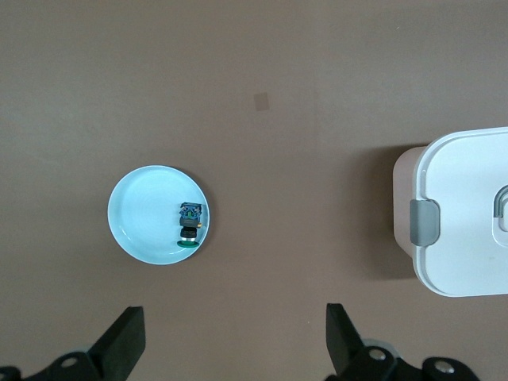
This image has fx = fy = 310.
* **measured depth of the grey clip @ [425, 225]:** 40.7 centimeters.
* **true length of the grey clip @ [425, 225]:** 6.2 centimeters.
